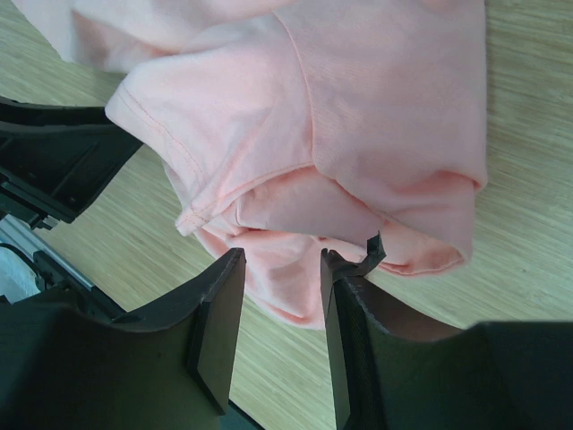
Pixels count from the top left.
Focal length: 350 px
Left of the end effector or right of it, where's the cloth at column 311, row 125?
right
Would the cloth remain out ahead of the end effector after it moves 0.06 metres forward?
no
